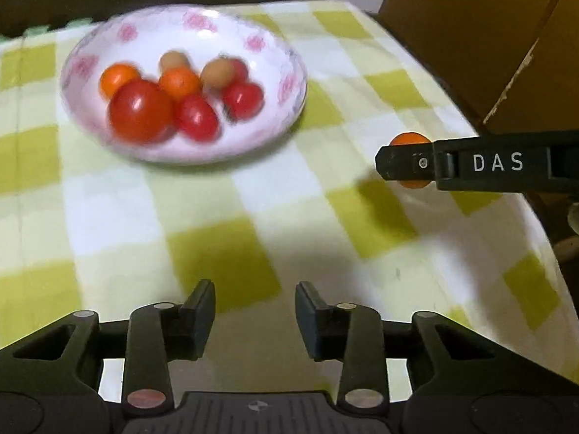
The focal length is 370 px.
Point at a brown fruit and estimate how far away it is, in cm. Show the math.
Location: (218, 72)
Endpoints: (200, 79), (234, 68)
Apparent span = √((234 - 200)² + (79 - 68)²) = 36 px
Physical span ≈ 2.4 cm
Distance = focal length × physical span / apparent span = 370 × 2.4 / 36 = 24.7 cm
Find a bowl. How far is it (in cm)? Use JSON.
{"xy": [139, 37], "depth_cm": 28.0}
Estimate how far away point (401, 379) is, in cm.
18.3
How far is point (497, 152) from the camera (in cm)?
11.6
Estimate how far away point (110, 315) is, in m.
0.176
